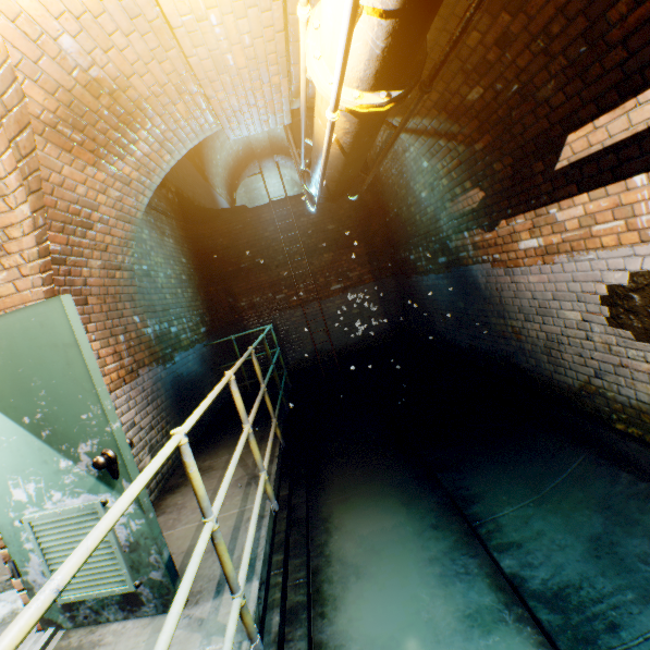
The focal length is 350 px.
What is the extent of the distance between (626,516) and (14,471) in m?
4.40

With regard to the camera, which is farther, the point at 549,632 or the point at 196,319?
the point at 196,319

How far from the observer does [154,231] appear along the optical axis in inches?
242

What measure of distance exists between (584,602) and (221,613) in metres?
2.43

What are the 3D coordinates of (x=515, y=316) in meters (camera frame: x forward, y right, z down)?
(4.20, 2.29, -0.11)

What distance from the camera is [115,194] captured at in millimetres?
3561

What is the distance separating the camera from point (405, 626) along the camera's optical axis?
275 cm

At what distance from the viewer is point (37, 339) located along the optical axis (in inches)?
80.9

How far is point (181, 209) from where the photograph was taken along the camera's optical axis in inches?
323

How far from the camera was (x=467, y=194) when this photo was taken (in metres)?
4.18

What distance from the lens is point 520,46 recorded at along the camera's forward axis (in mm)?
2383

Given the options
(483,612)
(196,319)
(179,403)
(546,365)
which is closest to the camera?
(483,612)

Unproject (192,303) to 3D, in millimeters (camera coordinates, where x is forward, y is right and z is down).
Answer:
(7011, -2677, -447)

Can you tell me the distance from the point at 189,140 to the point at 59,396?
321 centimetres

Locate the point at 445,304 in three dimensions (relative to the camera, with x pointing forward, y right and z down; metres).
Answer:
(6.22, 2.16, -0.38)

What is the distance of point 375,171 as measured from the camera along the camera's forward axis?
119 inches

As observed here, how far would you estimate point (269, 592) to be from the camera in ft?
10.1

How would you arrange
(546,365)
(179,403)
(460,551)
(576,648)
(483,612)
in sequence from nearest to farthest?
(576,648), (483,612), (460,551), (546,365), (179,403)

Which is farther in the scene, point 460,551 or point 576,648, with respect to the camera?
point 460,551

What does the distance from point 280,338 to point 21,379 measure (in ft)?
23.0

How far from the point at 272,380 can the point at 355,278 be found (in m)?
3.43

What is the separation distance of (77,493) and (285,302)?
7.02 meters

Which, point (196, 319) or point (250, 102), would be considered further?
point (196, 319)
